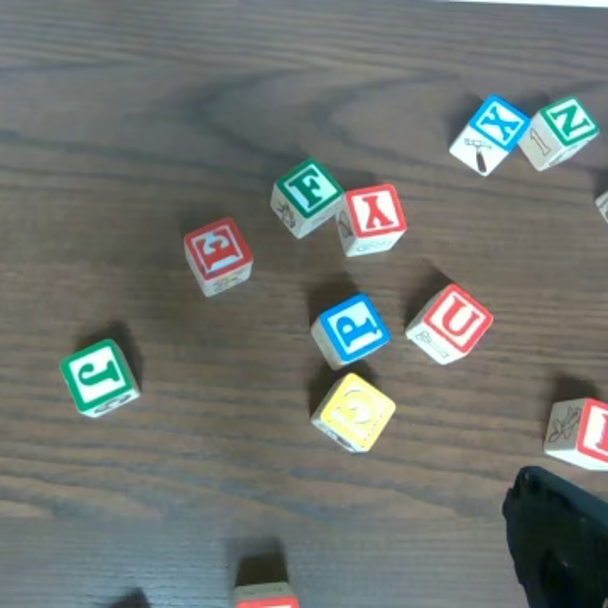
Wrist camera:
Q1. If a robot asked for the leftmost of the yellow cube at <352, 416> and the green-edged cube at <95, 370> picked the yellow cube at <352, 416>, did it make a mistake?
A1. Yes.

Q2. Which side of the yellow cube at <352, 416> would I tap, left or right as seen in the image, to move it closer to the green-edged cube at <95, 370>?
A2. Right.

